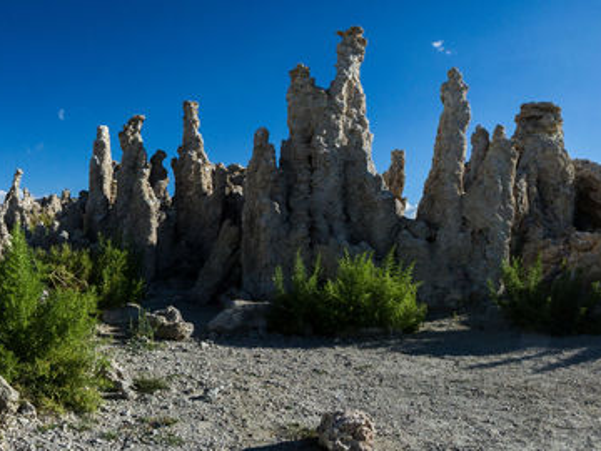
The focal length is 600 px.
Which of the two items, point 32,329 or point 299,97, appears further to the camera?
point 299,97

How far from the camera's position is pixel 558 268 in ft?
49.5

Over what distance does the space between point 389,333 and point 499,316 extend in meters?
2.72

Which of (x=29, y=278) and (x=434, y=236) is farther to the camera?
(x=434, y=236)

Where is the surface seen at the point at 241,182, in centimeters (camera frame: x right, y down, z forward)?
(-226, -164, 2329)

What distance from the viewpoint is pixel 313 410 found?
709 centimetres

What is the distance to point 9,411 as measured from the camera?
599cm

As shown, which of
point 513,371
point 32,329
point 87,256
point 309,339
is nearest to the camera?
point 32,329

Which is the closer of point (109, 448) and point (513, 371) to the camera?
point (109, 448)

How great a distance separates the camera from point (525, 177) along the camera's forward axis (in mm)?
16996

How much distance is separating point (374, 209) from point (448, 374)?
22.6 ft

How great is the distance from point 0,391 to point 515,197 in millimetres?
13965

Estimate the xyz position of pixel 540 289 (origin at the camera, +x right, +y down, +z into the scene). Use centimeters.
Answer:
(498, 133, 1238)

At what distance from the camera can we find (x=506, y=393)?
8036 mm

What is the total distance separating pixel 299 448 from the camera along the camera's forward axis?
230 inches

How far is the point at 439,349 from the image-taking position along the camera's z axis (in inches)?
421

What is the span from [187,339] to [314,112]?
7.35m

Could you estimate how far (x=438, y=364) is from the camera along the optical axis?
31.7 ft

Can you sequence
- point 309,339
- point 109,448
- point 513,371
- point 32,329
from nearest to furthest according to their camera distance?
1. point 109,448
2. point 32,329
3. point 513,371
4. point 309,339

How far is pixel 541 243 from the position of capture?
1584 centimetres

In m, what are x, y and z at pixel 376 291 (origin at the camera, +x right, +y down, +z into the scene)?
(1.45, 1.25, 11.45)

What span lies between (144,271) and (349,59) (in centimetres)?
823

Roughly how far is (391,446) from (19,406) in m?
3.72
